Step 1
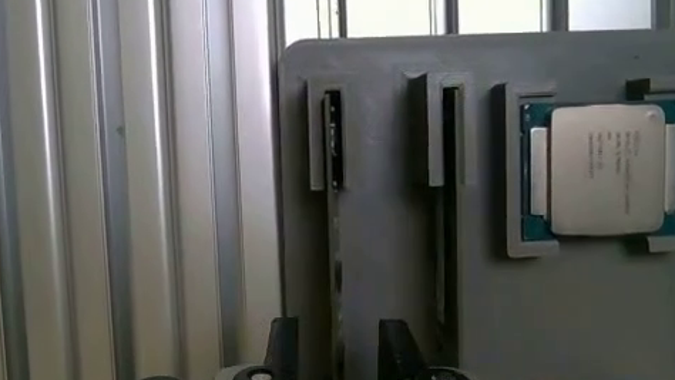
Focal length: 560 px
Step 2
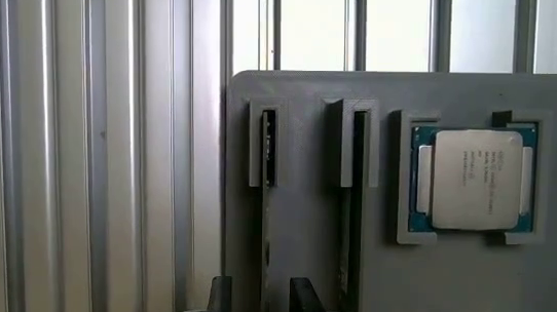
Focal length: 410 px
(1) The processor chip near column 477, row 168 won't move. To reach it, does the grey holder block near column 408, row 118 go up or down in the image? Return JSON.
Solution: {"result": "down"}
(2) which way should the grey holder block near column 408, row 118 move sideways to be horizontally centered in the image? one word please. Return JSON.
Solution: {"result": "left"}
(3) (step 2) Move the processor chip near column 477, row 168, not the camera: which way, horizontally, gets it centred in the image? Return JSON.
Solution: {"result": "left"}
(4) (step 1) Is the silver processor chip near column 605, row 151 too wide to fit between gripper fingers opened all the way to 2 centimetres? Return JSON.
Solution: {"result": true}
